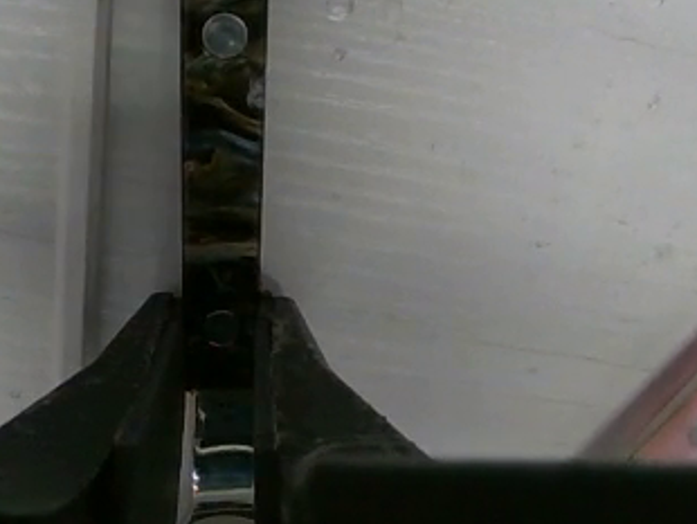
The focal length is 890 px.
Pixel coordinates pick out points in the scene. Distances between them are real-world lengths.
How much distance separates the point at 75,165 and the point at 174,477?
0.050m

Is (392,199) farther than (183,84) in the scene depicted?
Yes

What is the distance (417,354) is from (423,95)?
1.85 inches

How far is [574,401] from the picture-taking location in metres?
0.168

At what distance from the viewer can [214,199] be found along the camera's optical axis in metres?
0.131

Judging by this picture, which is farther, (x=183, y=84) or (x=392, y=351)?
(x=392, y=351)

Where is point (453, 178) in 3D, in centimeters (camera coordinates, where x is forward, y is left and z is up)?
(14.3, -1.6, 1.3)

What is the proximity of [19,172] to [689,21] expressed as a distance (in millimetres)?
105

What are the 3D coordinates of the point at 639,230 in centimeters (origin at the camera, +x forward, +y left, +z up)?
(15.2, -4.8, 0.5)

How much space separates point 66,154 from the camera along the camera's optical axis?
0.132 meters

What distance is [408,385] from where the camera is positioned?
0.528 ft

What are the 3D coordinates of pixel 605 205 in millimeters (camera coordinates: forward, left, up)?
(149, -42, 9)

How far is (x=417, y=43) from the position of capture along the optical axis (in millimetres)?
132

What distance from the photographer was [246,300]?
0.456 feet

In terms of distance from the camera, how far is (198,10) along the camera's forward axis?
0.118 m

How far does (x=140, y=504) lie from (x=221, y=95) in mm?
61

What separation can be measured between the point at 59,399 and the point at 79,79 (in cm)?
5.4

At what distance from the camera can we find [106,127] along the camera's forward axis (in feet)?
0.431

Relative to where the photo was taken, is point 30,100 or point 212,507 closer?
point 30,100

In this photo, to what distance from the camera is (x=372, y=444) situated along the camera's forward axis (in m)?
0.085
